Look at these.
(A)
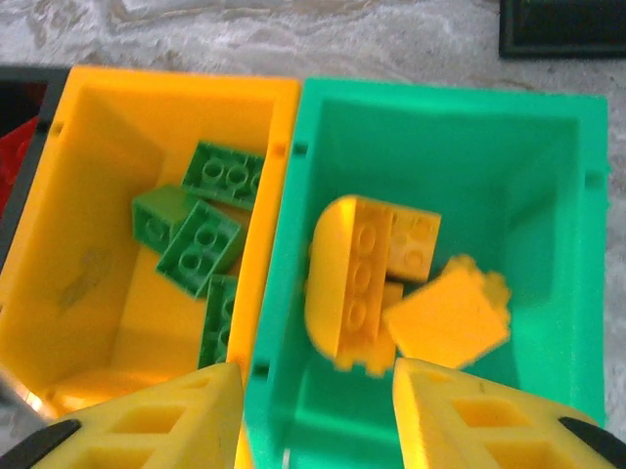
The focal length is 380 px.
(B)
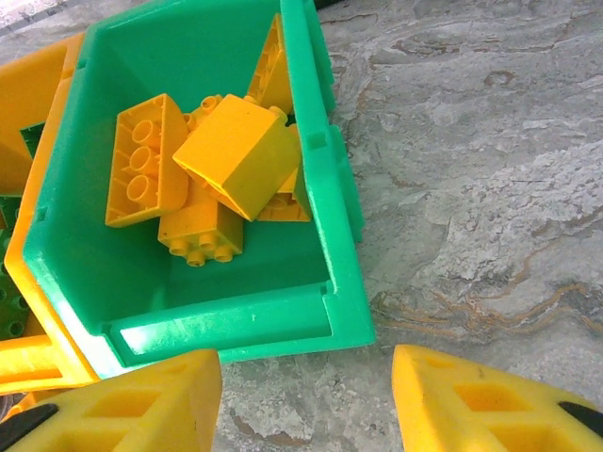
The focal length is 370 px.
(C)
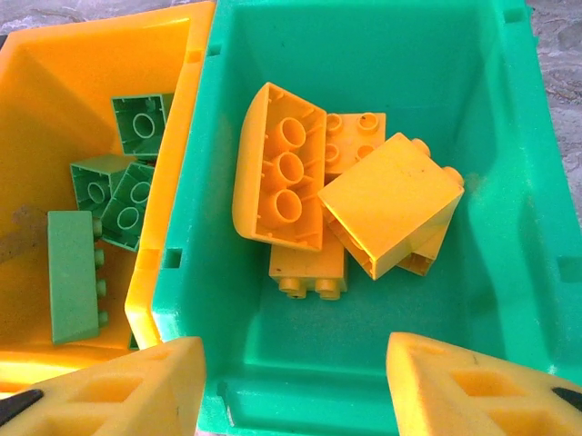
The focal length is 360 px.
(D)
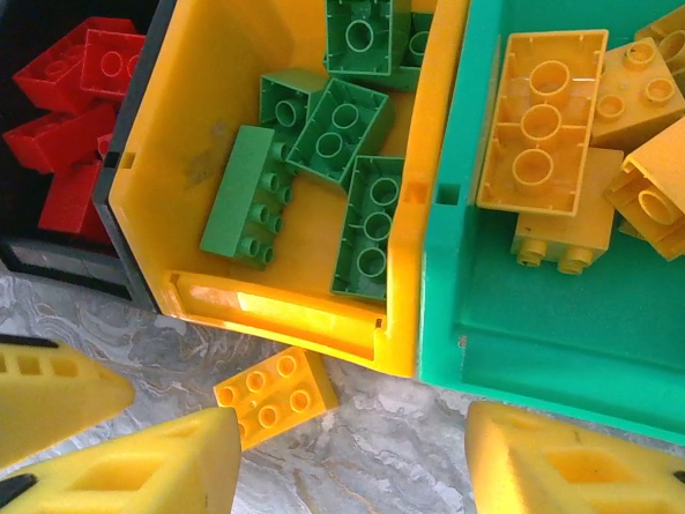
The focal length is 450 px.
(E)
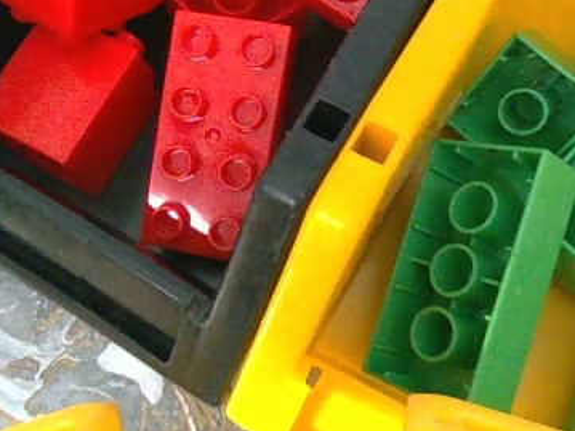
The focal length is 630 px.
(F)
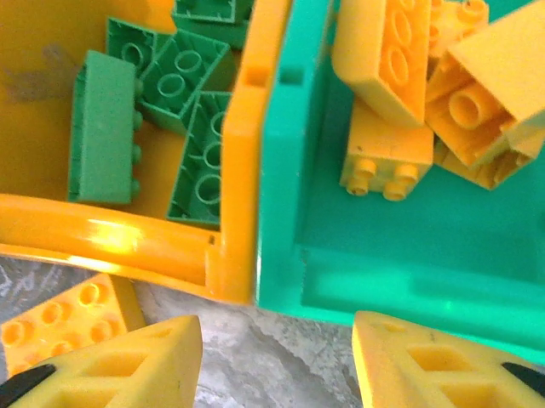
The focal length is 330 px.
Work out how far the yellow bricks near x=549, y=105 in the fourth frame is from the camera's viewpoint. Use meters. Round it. 0.15 m
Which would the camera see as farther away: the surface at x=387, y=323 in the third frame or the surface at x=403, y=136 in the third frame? the surface at x=387, y=323 in the third frame
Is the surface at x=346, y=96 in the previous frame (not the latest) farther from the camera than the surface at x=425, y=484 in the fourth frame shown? no
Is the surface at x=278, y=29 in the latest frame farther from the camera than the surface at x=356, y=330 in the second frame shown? no
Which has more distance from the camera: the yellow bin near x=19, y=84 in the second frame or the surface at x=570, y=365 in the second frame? the yellow bin near x=19, y=84 in the second frame
